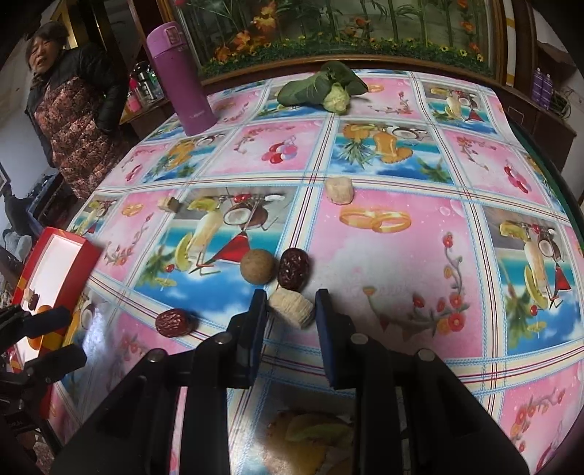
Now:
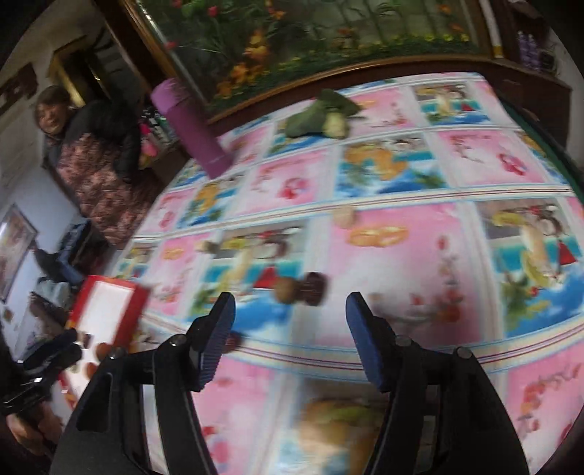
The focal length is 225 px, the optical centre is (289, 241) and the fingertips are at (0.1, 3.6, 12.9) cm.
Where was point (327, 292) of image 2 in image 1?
[309, 276]
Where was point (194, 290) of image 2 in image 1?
[148, 253]
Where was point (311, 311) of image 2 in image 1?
[287, 297]
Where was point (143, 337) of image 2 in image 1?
[86, 303]
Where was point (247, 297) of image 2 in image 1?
[207, 269]
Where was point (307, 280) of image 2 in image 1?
[285, 258]
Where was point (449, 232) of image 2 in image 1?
[454, 230]
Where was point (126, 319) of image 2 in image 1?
[73, 280]
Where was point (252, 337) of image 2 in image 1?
[208, 321]
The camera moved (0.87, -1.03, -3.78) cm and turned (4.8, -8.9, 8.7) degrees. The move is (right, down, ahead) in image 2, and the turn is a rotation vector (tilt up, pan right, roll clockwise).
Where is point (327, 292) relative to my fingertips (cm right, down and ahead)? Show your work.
Match in image 1: (309, 276)
Lens distortion: small
Without the rotation = (309, 276) rotated by (-4.8, 8.9, -8.7) degrees = (352, 291)
Shift in x = 352 - 327 = 25 px
Pixels from centre = 352 - 289 = 63 px
Depth = (focal length * move right - pixels from centre * move ahead) / shift = (225 * 0.87 - 63 * (-3.78)) / 25 = (195.75 - (-238.14)) / 25 = 433.89 / 25 = 17.4 cm
Right of the camera = (x - centre x) * depth / focal length = (327 - 289) * 17.4 / 225 = 2.9 cm
Down from the camera = (y - centre y) * depth / focal length = (292 - 241) * 17.4 / 225 = 3.9 cm
Offset = (right, down, depth) - fingertips = (2.9, 3.9, 17.4) - (0.1, 3.6, 12.9) = (2.8, 0.3, 4.5) cm
Is that point where the fingertips would close? no
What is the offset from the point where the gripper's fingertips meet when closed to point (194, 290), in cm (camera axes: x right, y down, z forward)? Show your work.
Match in image 1: (148, 253)
Lens distortion: too large to triangulate
Depth ~ 24.2 cm
Right of the camera ~ -11.0 cm
Down from the camera ~ 5.8 cm
Offset = (right, down, depth) - fingertips = (-11.0, 5.8, 24.2) - (0.1, 3.6, 12.9) = (-11.1, 2.2, 11.3) cm
Is that point where the fingertips would close? no
